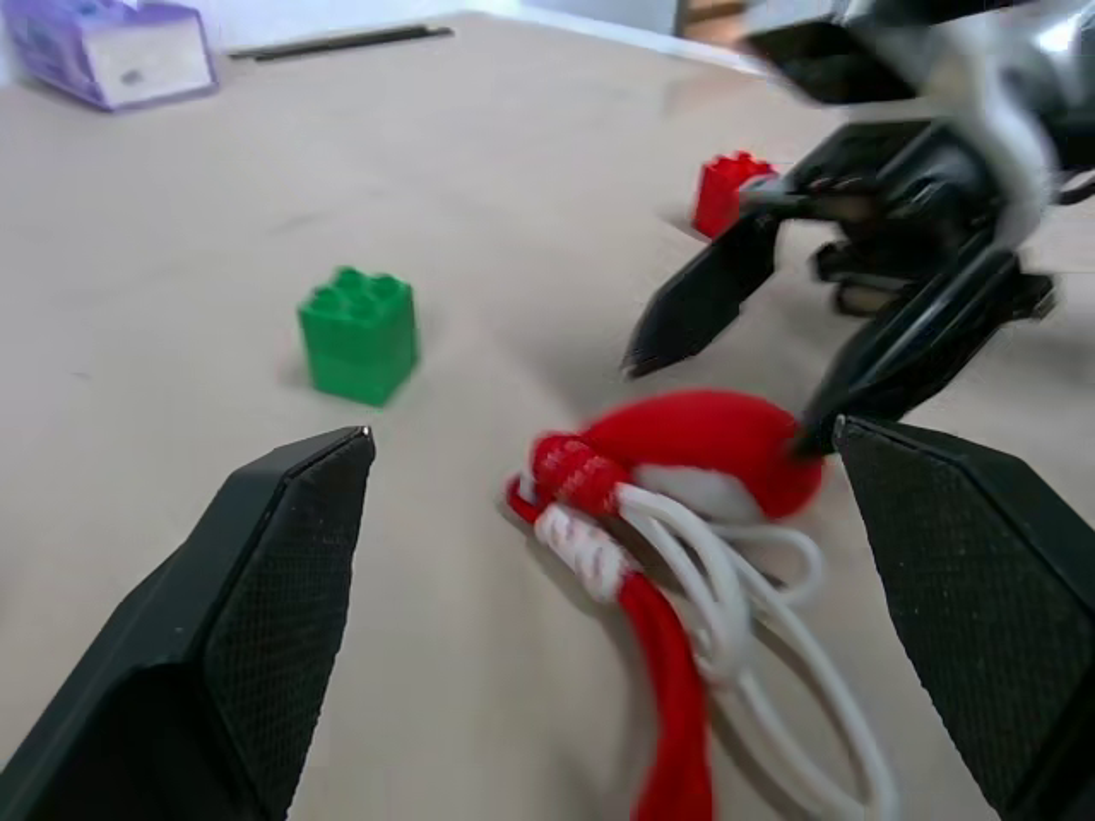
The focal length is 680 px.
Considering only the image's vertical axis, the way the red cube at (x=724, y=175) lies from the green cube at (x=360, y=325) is up.
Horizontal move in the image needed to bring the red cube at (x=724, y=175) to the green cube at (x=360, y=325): left.
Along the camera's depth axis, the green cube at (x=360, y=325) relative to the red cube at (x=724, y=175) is closer.
